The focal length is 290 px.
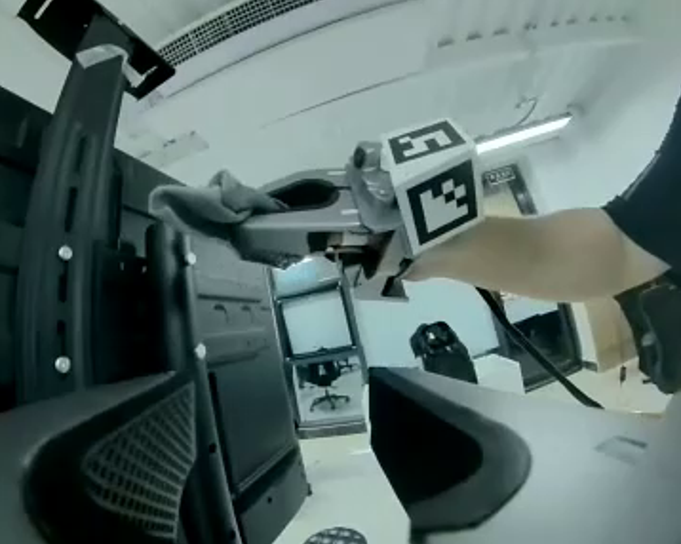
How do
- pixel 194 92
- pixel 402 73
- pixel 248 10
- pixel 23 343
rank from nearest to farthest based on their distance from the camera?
pixel 23 343, pixel 248 10, pixel 194 92, pixel 402 73

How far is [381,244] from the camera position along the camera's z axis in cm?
22.1

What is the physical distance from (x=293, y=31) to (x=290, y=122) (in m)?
0.70

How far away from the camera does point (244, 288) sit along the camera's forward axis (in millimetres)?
449

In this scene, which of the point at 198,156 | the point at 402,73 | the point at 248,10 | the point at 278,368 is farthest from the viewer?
the point at 198,156

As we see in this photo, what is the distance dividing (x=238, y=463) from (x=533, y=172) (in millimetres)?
4183

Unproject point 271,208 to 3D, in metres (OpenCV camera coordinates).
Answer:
(-0.055, -0.051, 0.223)

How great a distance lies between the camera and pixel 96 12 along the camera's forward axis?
0.21 m

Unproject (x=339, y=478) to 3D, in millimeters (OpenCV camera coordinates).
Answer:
(52, 1824, 2329)

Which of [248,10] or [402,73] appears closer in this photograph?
[248,10]

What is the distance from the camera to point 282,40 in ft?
3.64

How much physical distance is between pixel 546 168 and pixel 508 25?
2.19 m

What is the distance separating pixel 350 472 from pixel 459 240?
2844mm

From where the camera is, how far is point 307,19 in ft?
3.33

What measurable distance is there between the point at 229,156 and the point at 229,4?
5.271 ft

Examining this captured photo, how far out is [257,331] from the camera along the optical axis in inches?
17.95

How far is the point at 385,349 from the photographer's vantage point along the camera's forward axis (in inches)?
141.46

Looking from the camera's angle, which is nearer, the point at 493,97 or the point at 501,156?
the point at 493,97

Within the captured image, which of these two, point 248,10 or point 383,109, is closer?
point 248,10

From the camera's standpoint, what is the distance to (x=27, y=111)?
199 millimetres

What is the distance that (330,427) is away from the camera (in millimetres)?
3399

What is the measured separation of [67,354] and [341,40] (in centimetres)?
160.5

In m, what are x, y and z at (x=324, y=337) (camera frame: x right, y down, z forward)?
(-0.194, 0.843, 3.685)
